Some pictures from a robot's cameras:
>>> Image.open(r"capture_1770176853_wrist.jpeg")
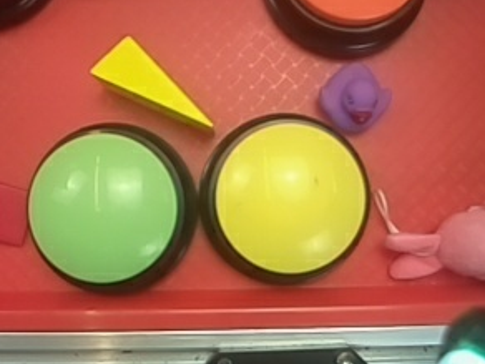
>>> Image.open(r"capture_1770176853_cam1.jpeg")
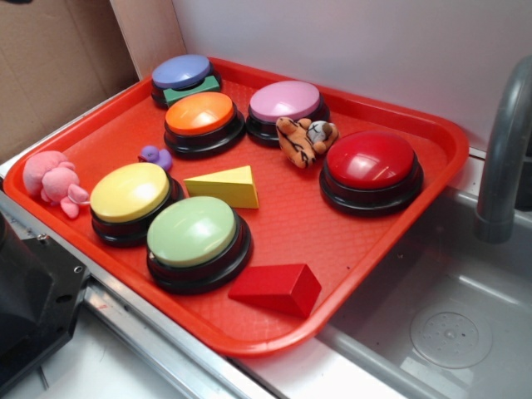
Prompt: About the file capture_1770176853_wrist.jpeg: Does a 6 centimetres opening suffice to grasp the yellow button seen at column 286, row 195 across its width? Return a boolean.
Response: false

